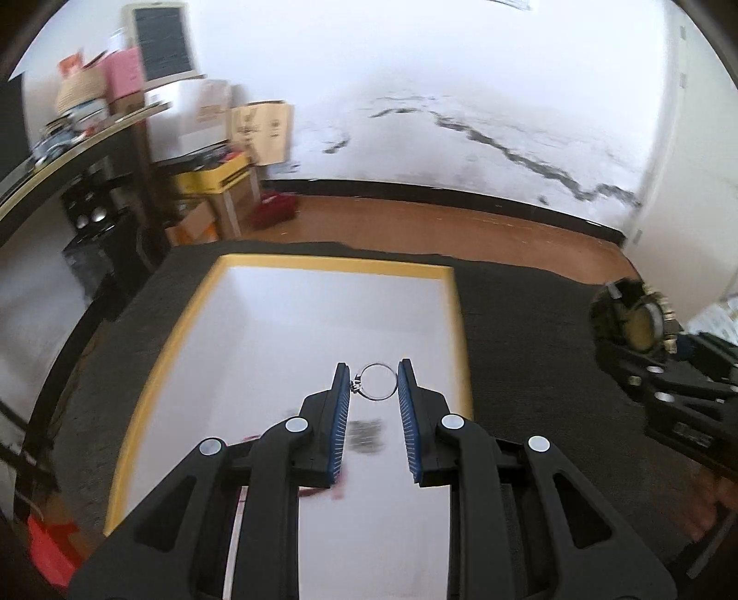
Operator: How far does the spot at pixel (270,202) lie from the point of view of this shot?
Robot: 1347 mm
Operator: At what distance from the camera does the spot at pixel (292,262) appear?
Robot: 286 mm
Operator: Estimate how far the spot at pixel (162,351) lies from the spot at pixel (306,279) in the physical scene.
Robot: 237 mm
